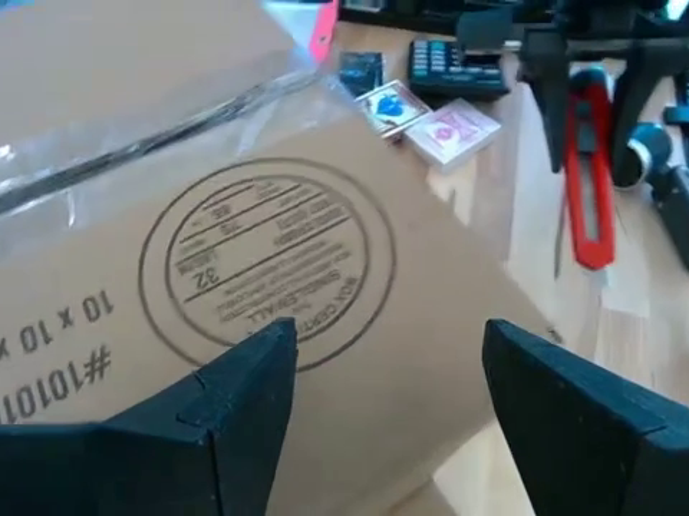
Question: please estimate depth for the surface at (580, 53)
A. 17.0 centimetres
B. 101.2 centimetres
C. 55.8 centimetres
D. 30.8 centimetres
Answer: D

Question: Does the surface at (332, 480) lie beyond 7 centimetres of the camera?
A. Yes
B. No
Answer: A

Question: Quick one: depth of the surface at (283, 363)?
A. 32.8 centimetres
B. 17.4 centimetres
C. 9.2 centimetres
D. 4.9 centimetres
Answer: C

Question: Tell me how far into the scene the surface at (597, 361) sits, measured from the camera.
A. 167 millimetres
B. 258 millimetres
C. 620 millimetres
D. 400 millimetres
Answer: D

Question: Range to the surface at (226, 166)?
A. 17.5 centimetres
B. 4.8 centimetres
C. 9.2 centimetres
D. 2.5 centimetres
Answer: A

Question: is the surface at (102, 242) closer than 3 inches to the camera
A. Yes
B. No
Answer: B

